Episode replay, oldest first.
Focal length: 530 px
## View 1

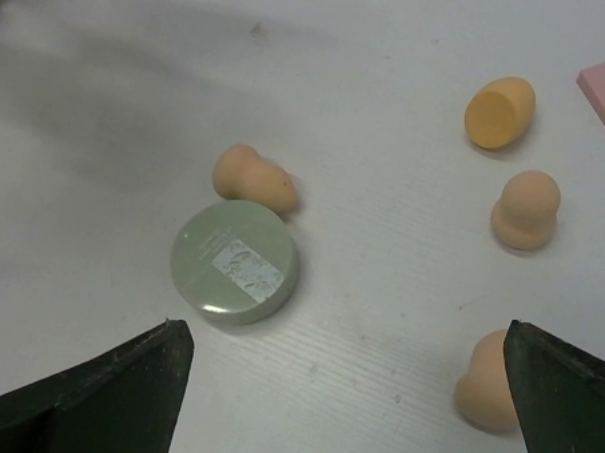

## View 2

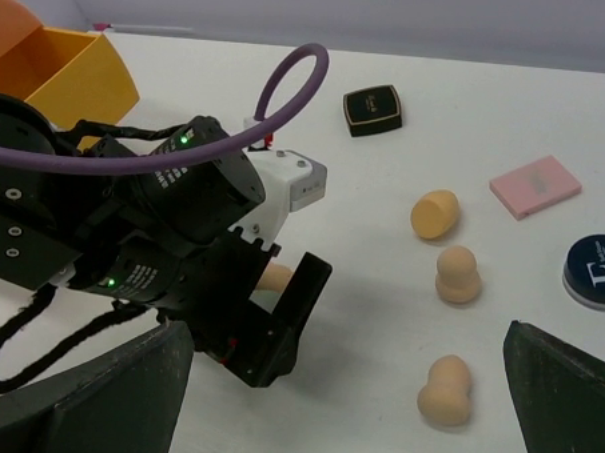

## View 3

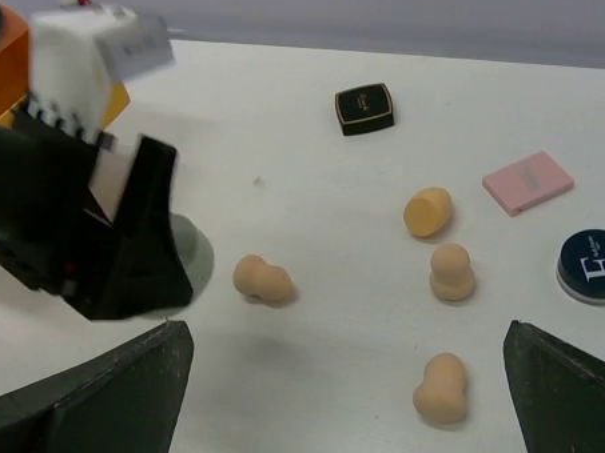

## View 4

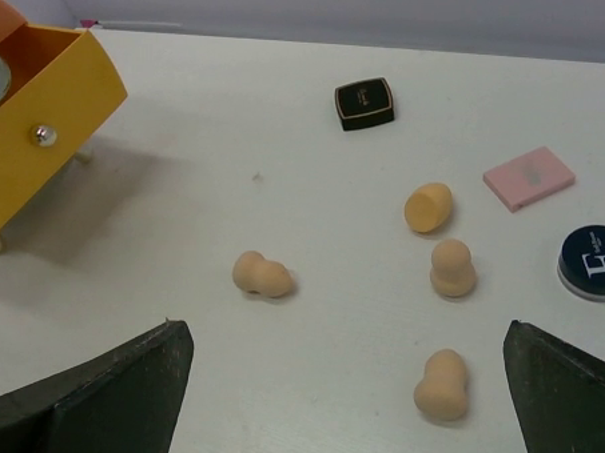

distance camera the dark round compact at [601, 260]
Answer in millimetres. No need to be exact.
It's roughly 414 millimetres from the lens.

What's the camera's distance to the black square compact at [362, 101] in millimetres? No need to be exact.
I'd estimate 619 millimetres.

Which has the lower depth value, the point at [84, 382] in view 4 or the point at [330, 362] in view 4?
The point at [84, 382] in view 4 is nearer the lens.

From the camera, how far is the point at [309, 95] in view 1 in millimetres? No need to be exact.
Roughly 399 millimetres from the viewpoint.

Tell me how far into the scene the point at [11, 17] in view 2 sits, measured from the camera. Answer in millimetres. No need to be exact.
I'd say 561 millimetres.

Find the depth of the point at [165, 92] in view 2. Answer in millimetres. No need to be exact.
777 millimetres, roughly.

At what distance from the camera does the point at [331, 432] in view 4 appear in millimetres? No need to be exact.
That's 404 millimetres.

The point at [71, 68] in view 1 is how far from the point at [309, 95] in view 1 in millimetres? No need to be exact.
198 millimetres or so.

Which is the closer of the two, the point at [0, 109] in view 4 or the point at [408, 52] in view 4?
The nearer one is the point at [0, 109] in view 4.

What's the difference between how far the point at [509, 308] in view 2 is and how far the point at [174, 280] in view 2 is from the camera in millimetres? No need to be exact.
By about 131 millimetres.

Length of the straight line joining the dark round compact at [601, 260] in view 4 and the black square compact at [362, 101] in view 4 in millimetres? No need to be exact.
About 321 millimetres apart.

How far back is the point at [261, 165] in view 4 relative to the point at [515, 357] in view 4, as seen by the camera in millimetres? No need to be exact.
The point at [261, 165] in view 4 is farther by 485 millimetres.

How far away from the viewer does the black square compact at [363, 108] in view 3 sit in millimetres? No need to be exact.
That's 620 millimetres.

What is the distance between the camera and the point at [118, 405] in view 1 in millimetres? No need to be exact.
Roughly 106 millimetres from the viewpoint.

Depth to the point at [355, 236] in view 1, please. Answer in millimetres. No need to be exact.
345 millimetres, roughly.

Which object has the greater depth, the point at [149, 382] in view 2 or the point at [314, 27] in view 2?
The more distant is the point at [314, 27] in view 2.

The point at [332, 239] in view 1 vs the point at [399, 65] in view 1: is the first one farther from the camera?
no

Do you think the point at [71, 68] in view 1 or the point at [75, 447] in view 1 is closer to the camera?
The point at [75, 447] in view 1, by the look of it.

